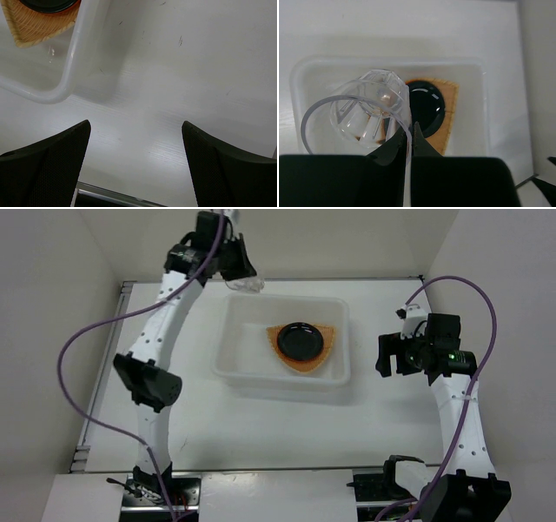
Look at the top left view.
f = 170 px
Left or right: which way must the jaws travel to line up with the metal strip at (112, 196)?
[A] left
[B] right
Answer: A
